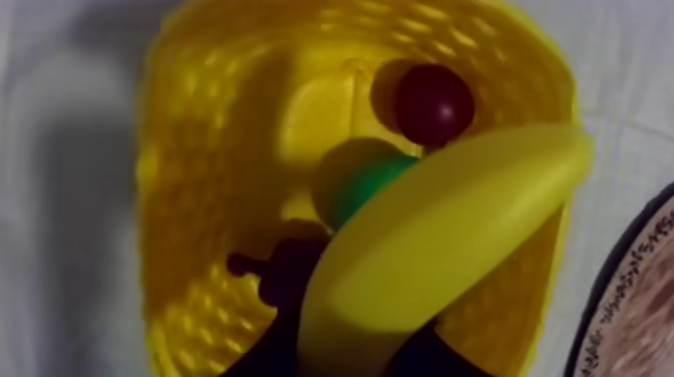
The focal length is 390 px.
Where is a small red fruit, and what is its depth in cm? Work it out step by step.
Position in the image: (433, 103)
Edges: (402, 77), (460, 134)
Apparent span = √((460 − 402)² + (134 − 77)²) = 81 px
Actual span ≈ 4.4 cm
Distance from the camera = focal length × actual span ÷ apparent span = 390 × 4.4 ÷ 81 = 21.2 cm
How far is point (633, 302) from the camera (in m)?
0.265
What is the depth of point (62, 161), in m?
0.242
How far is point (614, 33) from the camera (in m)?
0.229
